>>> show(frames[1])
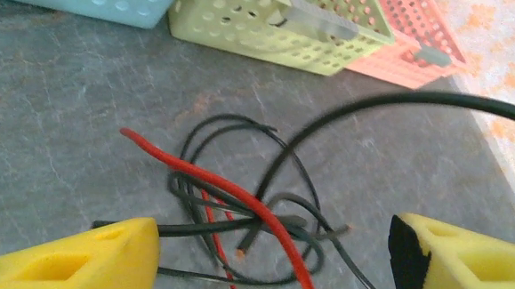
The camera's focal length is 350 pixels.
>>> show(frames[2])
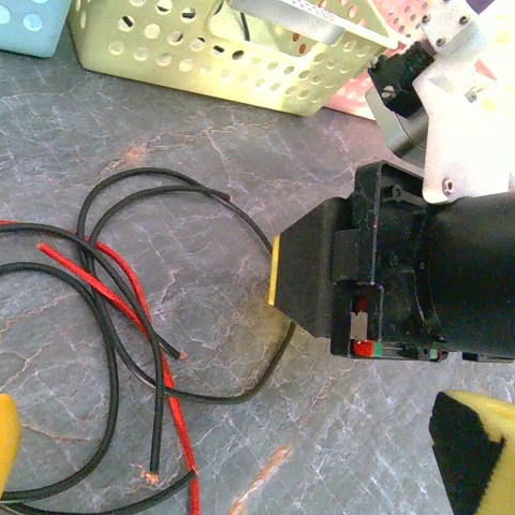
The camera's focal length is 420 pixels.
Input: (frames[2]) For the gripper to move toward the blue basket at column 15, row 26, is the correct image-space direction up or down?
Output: up
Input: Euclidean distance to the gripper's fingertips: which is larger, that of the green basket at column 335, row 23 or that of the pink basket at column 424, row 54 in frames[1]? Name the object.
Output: pink basket
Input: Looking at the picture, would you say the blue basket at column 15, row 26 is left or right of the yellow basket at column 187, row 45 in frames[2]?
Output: left
